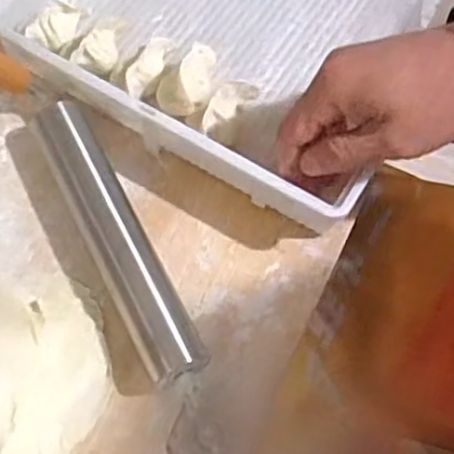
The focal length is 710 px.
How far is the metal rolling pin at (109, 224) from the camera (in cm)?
45.3
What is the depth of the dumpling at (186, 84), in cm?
49.2
